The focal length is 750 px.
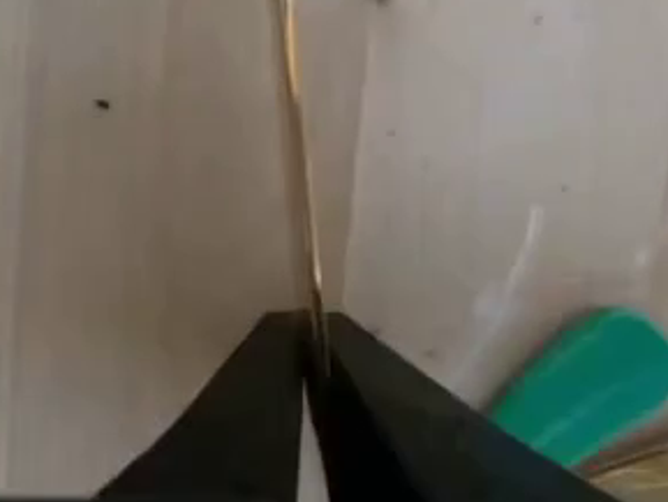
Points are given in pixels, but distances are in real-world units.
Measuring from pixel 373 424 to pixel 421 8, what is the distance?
5.8 cm

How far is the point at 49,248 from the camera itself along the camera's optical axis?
0.326ft

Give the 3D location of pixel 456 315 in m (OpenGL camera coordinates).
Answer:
(0.017, -0.009, -0.111)

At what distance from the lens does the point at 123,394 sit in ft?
0.34

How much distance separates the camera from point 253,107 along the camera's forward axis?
0.331 feet

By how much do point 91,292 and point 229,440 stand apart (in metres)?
0.04

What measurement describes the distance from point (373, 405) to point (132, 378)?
0.04 m

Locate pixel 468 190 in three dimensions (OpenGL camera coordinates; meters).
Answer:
(0.018, 0.009, -0.108)

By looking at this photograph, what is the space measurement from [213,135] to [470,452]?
5.4 cm

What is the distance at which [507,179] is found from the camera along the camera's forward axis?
109 mm

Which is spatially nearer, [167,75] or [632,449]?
[167,75]

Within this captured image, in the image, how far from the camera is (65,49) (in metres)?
0.10

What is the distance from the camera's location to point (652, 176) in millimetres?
112

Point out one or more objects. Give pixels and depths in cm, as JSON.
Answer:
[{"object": "thin gold strip", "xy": [292, 65], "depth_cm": 10.1}]

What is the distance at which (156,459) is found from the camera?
63 mm

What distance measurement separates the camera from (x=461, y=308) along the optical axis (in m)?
0.11
